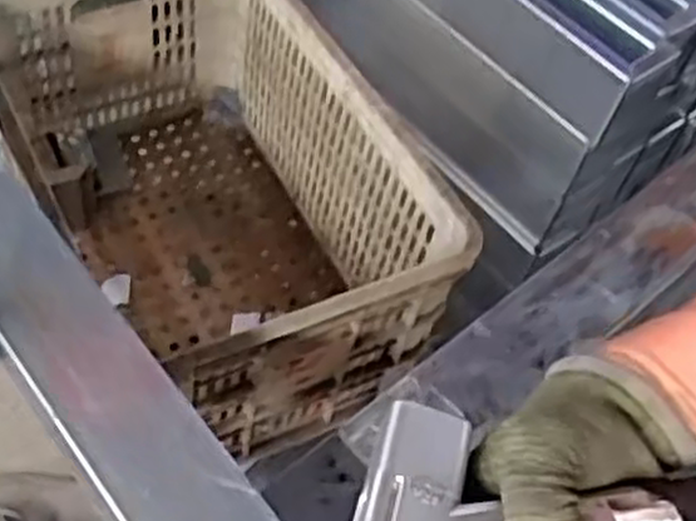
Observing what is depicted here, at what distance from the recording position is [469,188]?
1.188 metres

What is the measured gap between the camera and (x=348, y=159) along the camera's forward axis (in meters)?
0.987

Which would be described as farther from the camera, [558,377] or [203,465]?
[203,465]

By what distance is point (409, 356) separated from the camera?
952 mm

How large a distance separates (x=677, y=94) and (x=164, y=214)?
24.99 inches

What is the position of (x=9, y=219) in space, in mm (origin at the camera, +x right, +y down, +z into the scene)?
(-248, -30, 628)

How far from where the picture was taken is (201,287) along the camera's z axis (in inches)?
41.74

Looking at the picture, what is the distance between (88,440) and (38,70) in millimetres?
623

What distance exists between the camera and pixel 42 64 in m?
1.021

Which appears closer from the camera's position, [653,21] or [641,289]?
[641,289]

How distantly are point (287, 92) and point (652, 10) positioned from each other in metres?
0.398

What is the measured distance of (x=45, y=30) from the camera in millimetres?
991

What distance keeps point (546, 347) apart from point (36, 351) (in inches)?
16.19

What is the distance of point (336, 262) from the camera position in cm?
109.4

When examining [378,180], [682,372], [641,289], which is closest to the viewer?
[682,372]

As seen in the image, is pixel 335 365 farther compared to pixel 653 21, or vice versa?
pixel 653 21

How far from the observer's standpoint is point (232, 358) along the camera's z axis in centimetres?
73.2

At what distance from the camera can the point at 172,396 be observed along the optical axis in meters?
0.575

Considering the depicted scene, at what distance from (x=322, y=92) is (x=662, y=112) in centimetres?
43.4

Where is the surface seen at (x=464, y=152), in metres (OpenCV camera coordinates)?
(0.153, -0.148, 1.261)

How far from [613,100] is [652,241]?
0.633ft

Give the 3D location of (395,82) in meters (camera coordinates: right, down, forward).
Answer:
(0.065, -0.267, 1.366)

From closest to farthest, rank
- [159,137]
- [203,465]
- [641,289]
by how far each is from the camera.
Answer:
[203,465] → [641,289] → [159,137]
